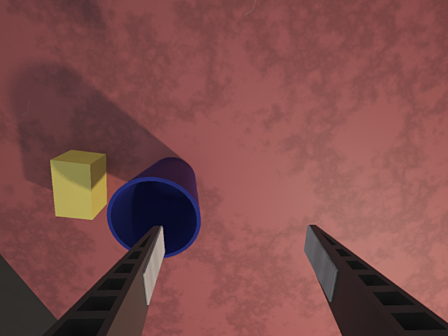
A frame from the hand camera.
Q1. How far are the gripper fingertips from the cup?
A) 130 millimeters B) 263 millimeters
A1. A) 130 millimeters

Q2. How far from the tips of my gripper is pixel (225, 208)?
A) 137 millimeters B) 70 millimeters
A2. A) 137 millimeters

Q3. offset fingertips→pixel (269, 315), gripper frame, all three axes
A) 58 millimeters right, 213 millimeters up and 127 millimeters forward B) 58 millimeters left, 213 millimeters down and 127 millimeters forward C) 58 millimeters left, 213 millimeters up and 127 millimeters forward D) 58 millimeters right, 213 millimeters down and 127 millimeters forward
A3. D) 58 millimeters right, 213 millimeters down and 127 millimeters forward

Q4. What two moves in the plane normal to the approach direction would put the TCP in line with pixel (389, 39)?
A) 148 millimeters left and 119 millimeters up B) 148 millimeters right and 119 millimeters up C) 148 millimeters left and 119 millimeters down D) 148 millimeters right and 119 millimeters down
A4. B) 148 millimeters right and 119 millimeters up

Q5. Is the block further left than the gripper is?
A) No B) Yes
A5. B) Yes

